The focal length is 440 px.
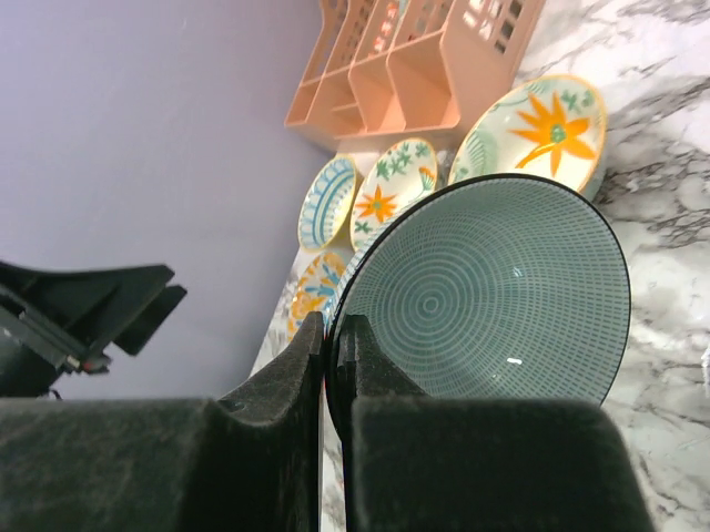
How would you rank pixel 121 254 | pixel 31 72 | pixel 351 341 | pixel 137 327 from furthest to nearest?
pixel 121 254 > pixel 31 72 > pixel 137 327 > pixel 351 341

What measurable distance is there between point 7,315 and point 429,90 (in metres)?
0.405

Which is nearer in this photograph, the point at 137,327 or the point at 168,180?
the point at 137,327

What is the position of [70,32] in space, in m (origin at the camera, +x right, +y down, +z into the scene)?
(-0.339, -0.278, 0.510)

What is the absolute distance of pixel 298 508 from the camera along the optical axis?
67 mm

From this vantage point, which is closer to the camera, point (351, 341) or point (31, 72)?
point (351, 341)

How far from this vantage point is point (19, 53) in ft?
1.616

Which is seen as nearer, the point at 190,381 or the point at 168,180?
the point at 168,180

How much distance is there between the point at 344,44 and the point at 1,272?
0.458 metres

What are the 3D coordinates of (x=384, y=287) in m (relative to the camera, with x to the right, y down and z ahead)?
(0.010, 0.007, 0.157)

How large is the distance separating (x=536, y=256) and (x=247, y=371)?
63.2 centimetres

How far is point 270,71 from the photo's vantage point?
63.0 cm

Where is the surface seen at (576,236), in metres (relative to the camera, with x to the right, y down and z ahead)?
(0.076, -0.011, 0.150)

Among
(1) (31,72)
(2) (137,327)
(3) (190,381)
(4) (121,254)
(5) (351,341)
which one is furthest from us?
(3) (190,381)

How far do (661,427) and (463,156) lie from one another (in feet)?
0.726

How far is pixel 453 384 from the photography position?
6.85 inches

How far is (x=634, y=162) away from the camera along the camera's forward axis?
28.3cm

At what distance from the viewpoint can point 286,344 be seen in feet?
1.996

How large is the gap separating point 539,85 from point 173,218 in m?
0.497

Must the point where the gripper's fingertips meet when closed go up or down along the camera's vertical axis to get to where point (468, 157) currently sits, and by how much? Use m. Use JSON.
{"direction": "up", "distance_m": 0.105}

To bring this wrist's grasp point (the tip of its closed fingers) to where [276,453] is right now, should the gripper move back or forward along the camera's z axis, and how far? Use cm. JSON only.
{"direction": "back", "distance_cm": 10.1}

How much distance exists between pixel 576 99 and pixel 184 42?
19.83 inches

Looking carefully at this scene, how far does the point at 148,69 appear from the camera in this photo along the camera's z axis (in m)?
0.556

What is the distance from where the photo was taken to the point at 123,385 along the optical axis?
0.629 m

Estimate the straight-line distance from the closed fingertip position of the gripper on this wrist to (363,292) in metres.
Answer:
0.013

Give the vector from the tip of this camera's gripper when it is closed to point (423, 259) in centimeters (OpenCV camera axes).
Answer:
(3.1, -2.1, 1.1)

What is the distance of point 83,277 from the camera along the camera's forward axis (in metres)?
0.308
